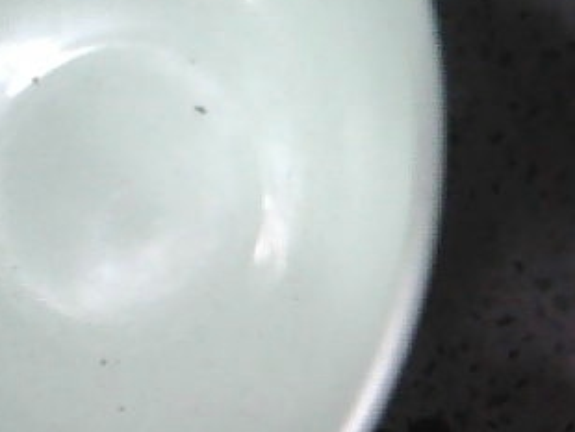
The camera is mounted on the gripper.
Between the surface at column 416, row 201 and the surface at column 464, row 117, the one lying at greater depth is the surface at column 464, row 117.
Measured from the camera, the surface at column 464, row 201 is 0.15 meters away.
The depth of the surface at column 67, row 143 exceeds that of the surface at column 459, row 321 by 0.02 meters.
From where the picture was taken, the surface at column 63, row 245 is about 0.17 meters away.
Seen from the camera, the surface at column 399, row 277 lies at a depth of 0.09 meters.
